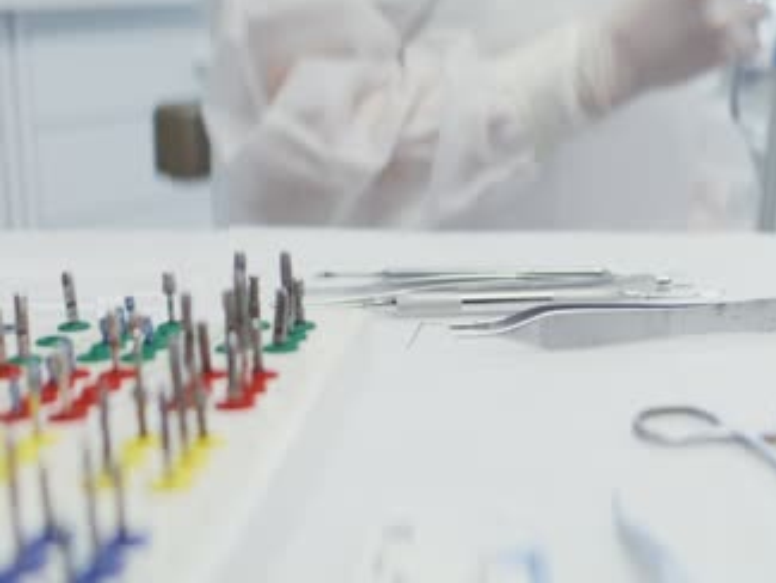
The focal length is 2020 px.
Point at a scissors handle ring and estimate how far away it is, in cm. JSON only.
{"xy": [681, 416], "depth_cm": 67.6}
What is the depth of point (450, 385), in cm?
70.5
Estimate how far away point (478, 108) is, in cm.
100.9
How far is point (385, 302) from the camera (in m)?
0.780
